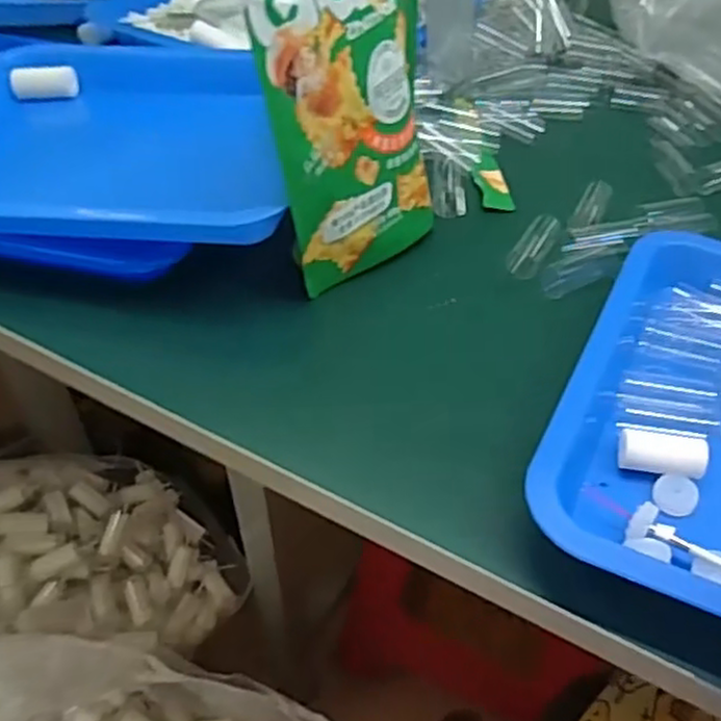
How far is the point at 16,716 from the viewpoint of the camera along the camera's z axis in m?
0.687

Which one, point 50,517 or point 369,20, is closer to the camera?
point 369,20

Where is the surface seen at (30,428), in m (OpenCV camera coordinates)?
(-0.379, 0.083, 0.947)

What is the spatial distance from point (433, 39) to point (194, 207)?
10.00 inches

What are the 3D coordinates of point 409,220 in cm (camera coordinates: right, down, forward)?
(3.5, -8.8, 47.3)

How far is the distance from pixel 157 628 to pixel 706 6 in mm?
761

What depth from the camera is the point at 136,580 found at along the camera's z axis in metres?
0.785

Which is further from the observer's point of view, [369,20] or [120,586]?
[120,586]

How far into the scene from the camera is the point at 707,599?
27.6 cm

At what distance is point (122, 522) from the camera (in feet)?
2.615

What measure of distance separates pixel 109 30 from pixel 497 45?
13.01 inches

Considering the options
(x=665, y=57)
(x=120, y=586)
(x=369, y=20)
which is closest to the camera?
(x=369, y=20)

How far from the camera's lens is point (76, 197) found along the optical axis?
24.42 inches

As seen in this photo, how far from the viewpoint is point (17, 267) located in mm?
483

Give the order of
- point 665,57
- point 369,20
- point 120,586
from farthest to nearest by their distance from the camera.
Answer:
point 120,586 → point 665,57 → point 369,20

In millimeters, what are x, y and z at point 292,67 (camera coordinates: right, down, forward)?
(-28, -139, 367)

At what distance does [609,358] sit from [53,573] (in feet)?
1.910

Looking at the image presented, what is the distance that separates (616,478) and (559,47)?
0.488 m

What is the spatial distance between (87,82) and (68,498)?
0.424 metres

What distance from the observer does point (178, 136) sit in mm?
654

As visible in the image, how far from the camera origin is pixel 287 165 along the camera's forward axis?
38.7 centimetres

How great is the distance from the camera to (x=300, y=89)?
37.6 cm
